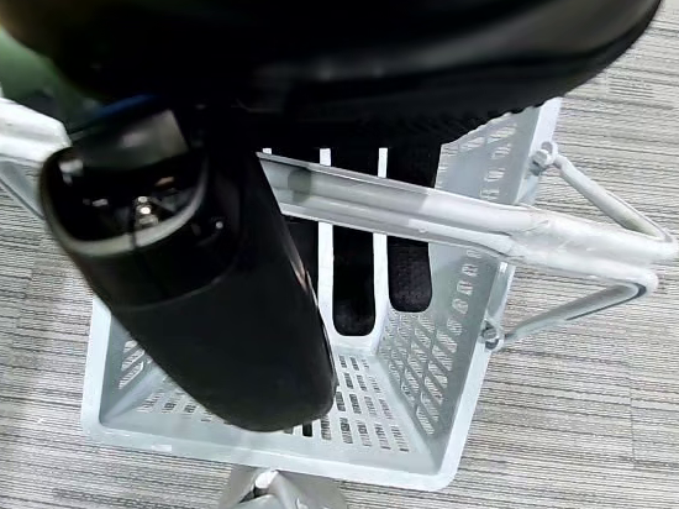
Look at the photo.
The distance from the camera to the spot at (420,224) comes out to 10.9 centimetres.
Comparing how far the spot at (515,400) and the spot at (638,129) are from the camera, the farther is the spot at (638,129).
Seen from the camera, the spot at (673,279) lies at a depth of 64.9 centimetres.
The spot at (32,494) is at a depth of 52.4 centimetres.
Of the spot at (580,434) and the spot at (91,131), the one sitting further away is the spot at (580,434).
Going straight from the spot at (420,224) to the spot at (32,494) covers 73.5 centimetres.
